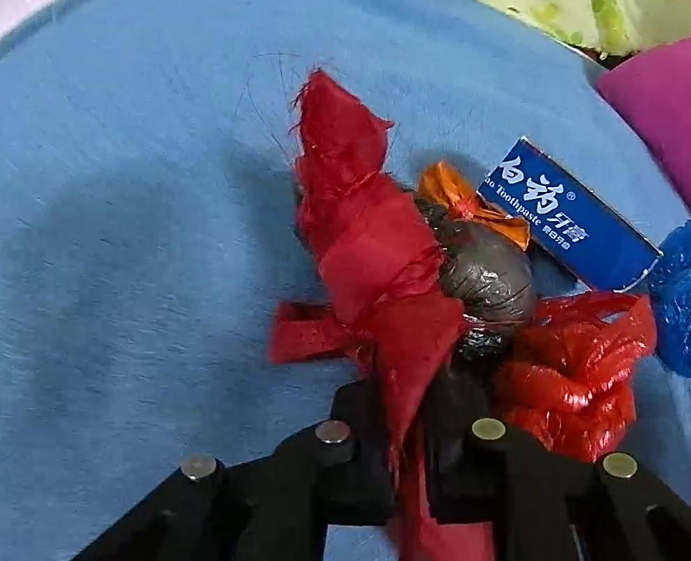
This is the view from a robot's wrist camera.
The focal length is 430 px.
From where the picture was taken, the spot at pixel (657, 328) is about 20.4 cm away.
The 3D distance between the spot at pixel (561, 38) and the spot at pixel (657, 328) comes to 62.6 cm.
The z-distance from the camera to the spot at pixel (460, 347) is 15.5 cm.
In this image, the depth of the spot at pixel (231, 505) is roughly 7.1 cm.
